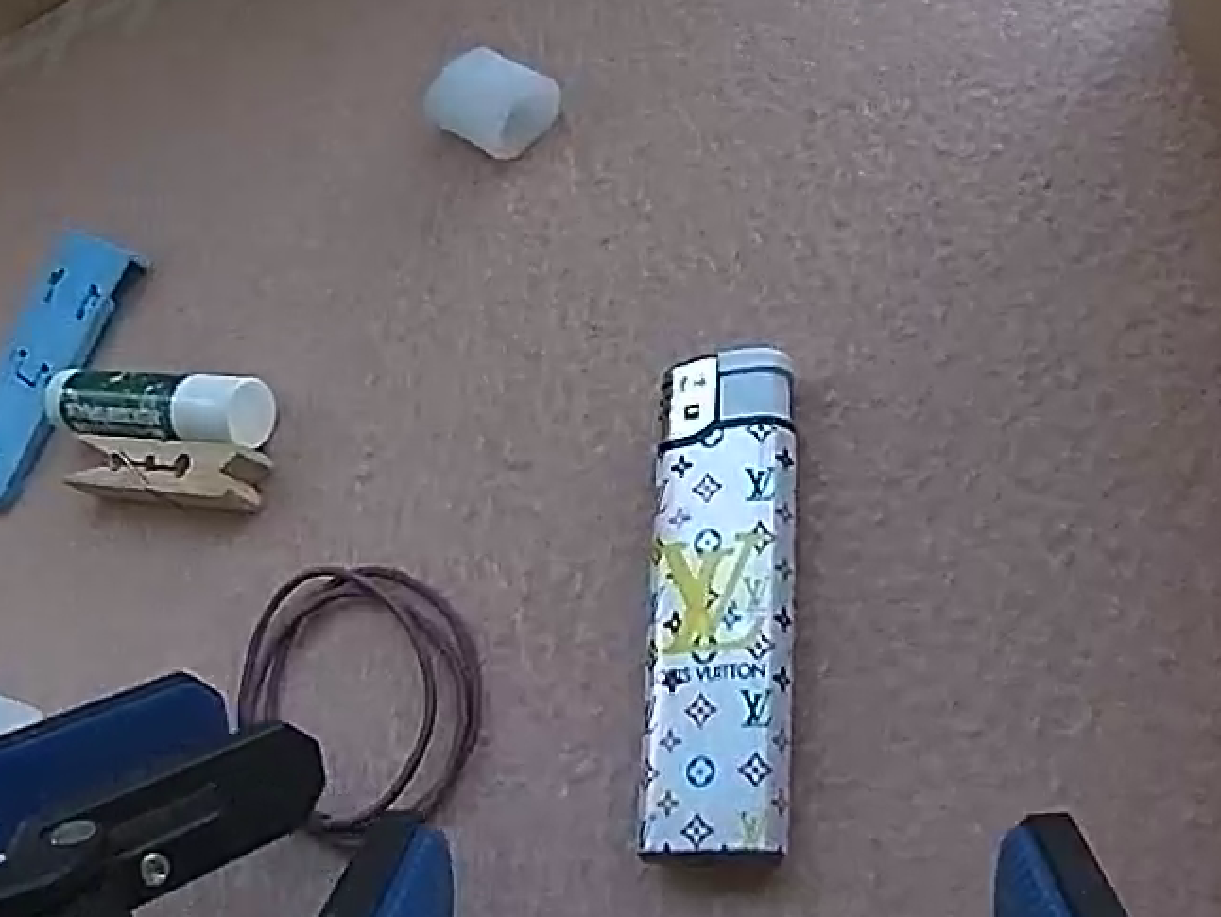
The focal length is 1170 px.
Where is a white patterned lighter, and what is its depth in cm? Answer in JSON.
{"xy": [719, 605], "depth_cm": 17.5}
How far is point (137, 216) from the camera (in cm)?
29.0
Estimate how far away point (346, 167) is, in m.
0.26
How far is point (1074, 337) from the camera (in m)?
0.18
